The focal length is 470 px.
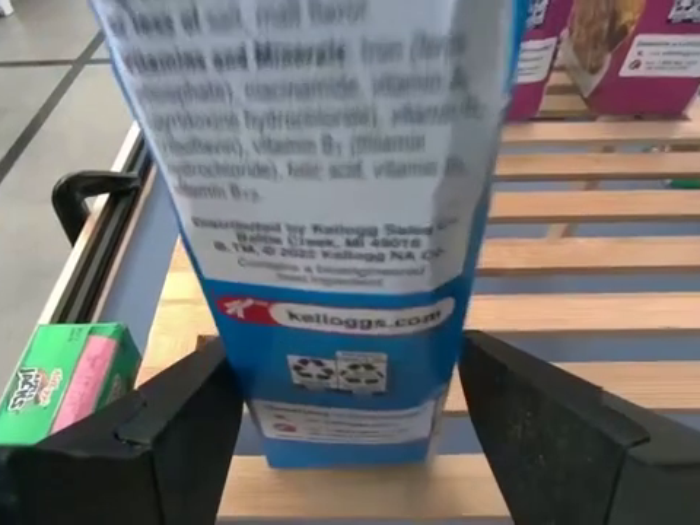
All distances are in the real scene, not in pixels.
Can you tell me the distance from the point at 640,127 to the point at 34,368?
294 mm

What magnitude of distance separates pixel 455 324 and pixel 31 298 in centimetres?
164.6

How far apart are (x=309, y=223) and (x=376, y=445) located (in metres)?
0.067

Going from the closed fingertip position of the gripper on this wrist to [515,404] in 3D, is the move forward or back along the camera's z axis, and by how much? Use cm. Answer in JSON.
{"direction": "back", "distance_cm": 2.6}

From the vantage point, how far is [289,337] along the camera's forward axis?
0.078 m

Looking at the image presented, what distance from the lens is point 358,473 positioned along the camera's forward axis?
0.118m

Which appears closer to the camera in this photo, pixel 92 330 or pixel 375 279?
pixel 375 279

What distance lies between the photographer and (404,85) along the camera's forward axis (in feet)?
0.157

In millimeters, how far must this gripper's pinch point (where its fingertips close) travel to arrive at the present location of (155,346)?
72

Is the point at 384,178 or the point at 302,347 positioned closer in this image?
the point at 384,178

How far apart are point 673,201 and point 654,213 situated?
0.040 feet

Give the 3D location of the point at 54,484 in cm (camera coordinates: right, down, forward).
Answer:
(-2.5, 1.9, 3.7)

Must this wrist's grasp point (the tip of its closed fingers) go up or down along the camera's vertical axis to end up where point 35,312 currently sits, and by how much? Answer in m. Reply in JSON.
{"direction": "down", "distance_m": 0.131}

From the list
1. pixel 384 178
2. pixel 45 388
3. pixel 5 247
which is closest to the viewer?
pixel 384 178

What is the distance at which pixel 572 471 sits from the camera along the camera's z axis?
70mm

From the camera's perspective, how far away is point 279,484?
0.116 metres

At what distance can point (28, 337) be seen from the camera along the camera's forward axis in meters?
1.284

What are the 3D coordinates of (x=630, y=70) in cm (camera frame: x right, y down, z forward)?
(12.7, -8.7, 22.5)

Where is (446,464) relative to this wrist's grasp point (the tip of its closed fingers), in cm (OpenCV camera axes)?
(2.3, 3.1, 1.0)

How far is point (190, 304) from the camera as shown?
15.6 cm

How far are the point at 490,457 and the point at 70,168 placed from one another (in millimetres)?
2118

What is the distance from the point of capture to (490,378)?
0.304 ft

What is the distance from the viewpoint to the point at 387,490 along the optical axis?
116 millimetres

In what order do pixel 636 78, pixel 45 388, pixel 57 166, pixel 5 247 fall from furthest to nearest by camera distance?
pixel 57 166
pixel 5 247
pixel 636 78
pixel 45 388

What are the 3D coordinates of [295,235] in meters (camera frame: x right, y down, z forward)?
(-0.007, -0.004, 0.062)
